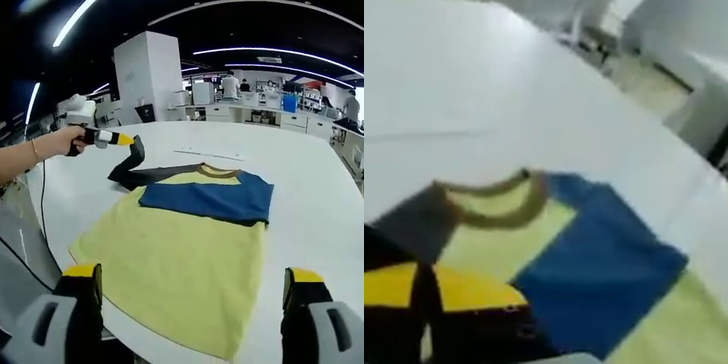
Input: Which one is less deep in the scene, the point at column 416, row 211 or the point at column 552, row 232?
Output: the point at column 416, row 211
Input: What's the distance from my viewpoint to the point at column 569, row 284?
Output: ~12.9 inches
Input: What depth does the camera see the point at column 472, row 108 at?
Output: ~19.8 inches
Input: Which of the point at column 460, row 171 and the point at column 574, row 313 is at the greater distance from the camera?
Output: the point at column 460, row 171
Input: depth of the point at column 463, row 173
Output: ~15.6 inches
Input: Kindly provide the distance between the point at column 574, row 313 and the point at column 460, row 171.
Output: ~7.6 inches
